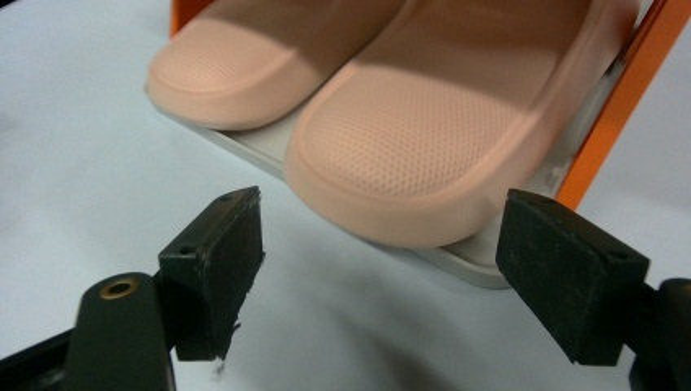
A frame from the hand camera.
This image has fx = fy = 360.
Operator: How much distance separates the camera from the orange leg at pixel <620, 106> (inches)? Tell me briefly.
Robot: 4.3 inches from the camera.
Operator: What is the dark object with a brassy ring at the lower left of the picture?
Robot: It is part of the gripper that the camera is mounted on.
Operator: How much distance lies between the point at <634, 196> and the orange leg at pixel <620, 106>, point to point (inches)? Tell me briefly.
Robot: approx 2.2 inches
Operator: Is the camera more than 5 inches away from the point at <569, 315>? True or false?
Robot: False
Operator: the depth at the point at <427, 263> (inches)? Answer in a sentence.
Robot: It's 5.5 inches away.
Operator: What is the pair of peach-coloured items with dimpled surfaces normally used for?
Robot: They are normally worn on the feet, usually around the house.
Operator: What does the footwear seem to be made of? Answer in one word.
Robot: Foam
